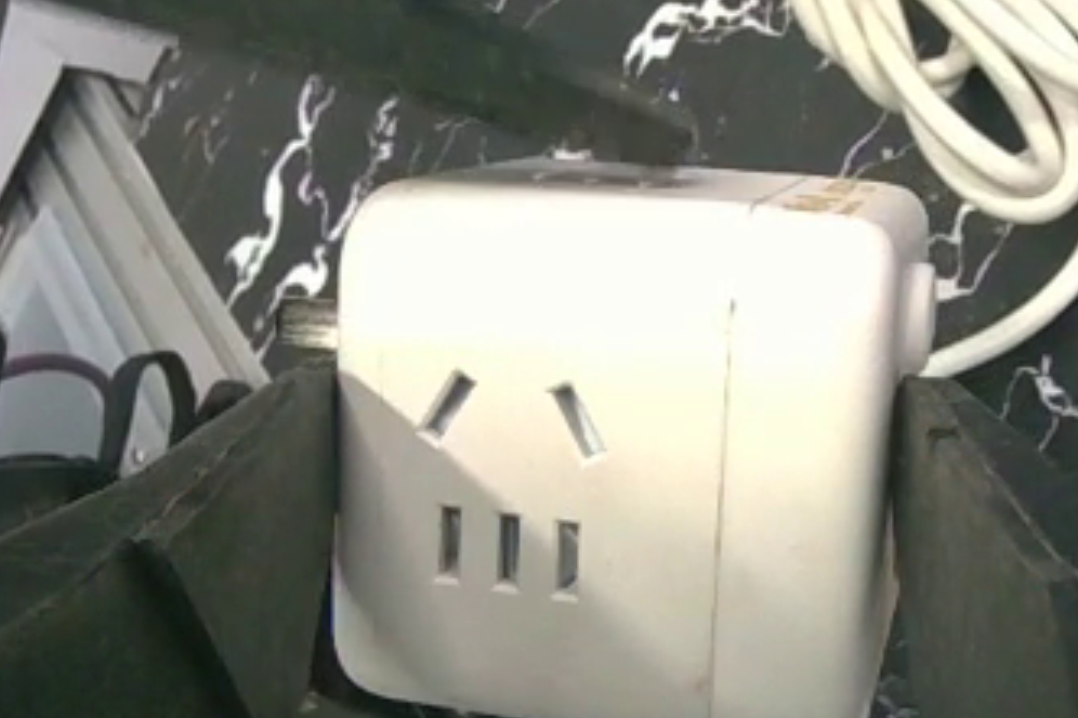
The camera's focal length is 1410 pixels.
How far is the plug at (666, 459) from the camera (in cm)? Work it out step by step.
True size ≈ 5.6 cm
Opposite edges: (342, 436), (886, 475)
Apparent size = √((886 - 342)² + (475 - 436)²) = 545 px
Distance from the camera = focal length × true size / apparent size = 1410 × 5.6 / 545 = 14.5 cm
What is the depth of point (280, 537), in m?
0.128
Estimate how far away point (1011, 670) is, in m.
0.099
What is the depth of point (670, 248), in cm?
13.7
